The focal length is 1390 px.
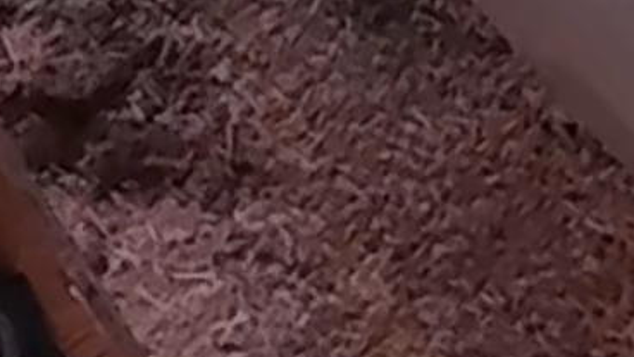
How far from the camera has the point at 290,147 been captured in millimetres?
1230

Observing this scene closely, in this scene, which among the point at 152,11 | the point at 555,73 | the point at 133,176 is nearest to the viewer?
the point at 555,73

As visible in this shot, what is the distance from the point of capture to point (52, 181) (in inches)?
47.37

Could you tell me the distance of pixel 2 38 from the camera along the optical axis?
1294 millimetres

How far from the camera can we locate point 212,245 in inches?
46.28

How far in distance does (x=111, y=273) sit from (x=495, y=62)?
1.270ft

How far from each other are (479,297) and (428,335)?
6.2cm

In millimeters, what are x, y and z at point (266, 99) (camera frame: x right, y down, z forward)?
(-46, -71, 1242)

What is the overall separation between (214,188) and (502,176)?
0.255 m

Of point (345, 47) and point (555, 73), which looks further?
point (345, 47)

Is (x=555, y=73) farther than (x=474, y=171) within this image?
No

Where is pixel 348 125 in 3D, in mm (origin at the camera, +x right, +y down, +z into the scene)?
(28, -48, 1241)

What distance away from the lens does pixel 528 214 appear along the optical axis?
4.014 ft

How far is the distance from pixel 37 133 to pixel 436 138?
1.182ft

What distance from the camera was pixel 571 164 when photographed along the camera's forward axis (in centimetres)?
121.0

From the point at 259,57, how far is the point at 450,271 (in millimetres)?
257

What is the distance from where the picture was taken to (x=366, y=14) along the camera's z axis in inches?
50.04

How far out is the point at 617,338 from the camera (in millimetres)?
1182

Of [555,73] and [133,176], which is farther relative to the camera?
[133,176]

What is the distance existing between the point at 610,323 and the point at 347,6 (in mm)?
367

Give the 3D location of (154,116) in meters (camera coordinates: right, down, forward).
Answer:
(-0.144, -0.055, 1.222)

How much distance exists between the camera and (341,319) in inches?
46.51

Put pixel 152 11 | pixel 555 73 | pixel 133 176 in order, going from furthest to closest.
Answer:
pixel 152 11 > pixel 133 176 > pixel 555 73
